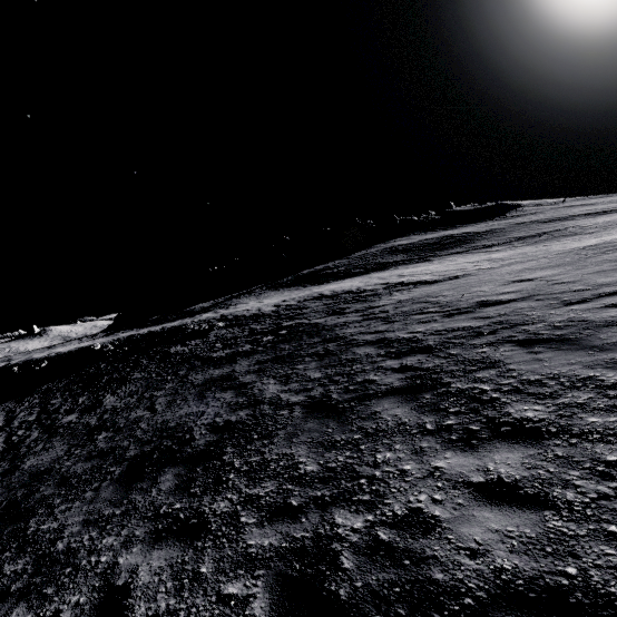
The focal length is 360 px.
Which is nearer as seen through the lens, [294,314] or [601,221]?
[294,314]

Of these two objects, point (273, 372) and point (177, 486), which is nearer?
point (177, 486)

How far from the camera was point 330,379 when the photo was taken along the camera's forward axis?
8.46 meters

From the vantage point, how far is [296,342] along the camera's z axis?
14289mm

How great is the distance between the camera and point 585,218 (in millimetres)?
41682

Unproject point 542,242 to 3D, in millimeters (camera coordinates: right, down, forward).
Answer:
(18609, -5237, 29533)

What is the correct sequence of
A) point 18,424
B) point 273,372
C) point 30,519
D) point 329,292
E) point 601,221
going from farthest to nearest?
point 601,221 > point 329,292 > point 18,424 > point 273,372 > point 30,519

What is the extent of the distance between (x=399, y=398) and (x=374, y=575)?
344 centimetres

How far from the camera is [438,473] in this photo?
3.95m

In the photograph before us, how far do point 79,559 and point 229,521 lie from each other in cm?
237

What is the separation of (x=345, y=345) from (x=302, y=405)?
4.04m

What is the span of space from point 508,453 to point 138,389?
16.0 m

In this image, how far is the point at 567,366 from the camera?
5.40 metres

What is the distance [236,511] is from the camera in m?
4.56

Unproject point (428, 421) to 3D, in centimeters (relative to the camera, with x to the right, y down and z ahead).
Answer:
(168, 161, 513)

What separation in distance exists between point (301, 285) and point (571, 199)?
72.4m

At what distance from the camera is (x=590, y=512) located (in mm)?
2910

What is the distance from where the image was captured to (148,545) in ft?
14.8

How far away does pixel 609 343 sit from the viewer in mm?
5694

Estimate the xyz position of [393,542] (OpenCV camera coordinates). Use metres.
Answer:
(0.76, 2.11, 3.23)

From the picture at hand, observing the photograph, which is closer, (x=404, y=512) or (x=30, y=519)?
(x=404, y=512)

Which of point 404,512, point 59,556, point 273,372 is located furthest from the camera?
point 273,372

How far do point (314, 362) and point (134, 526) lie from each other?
6242 millimetres
